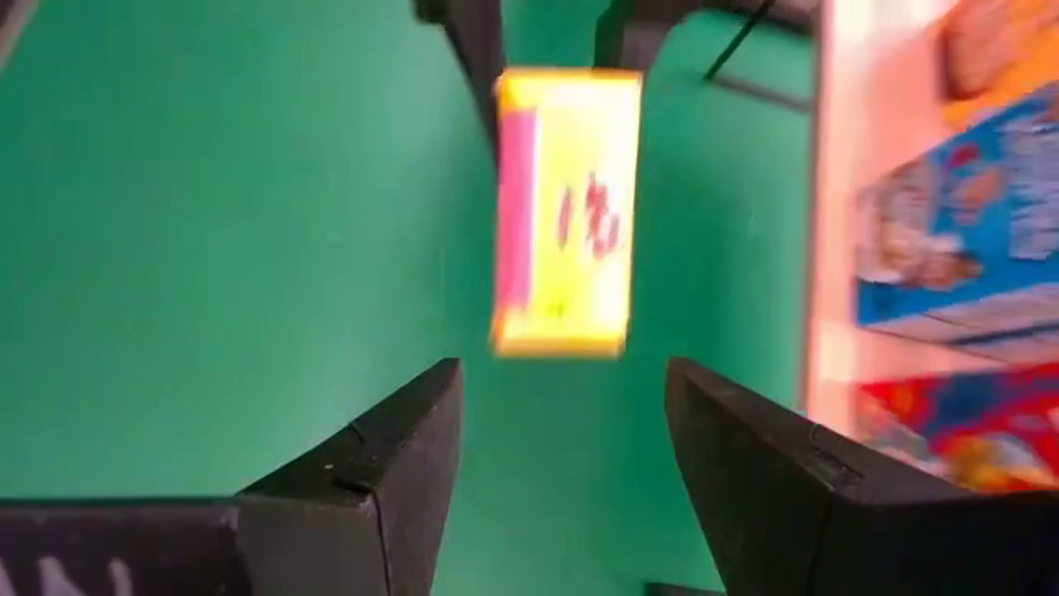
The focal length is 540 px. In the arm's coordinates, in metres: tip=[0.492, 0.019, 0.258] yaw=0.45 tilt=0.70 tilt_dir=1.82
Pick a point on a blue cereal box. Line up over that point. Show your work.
Blue cereal box: at (957, 216)
Where the gripper would land: (475, 450)
Offset right in the picture ≈ 0.173 m
Offset up in the picture ≈ 0.082 m
Picture right, in the arm's axes = (cos(yaw), sin(yaw)) = (cos(0.45), sin(0.45)) = (0.900, 0.435)
Picture up, in the arm's axes = (-sin(yaw), cos(yaw)) = (-0.435, 0.900)
Move = offset right × picture right + offset up × picture up = 0.173 × (0.900, 0.435) + 0.082 × (-0.435, 0.900) = (0.120, 0.149) m
Target = tip + move = (0.492, 0.019) + (0.120, 0.149) = (0.612, 0.168) m
Length of the move = √(0.120² + 0.149²) = 0.191 m
Already lined up (within 0.02 m)? 0.191 ≥ 0.02, so no
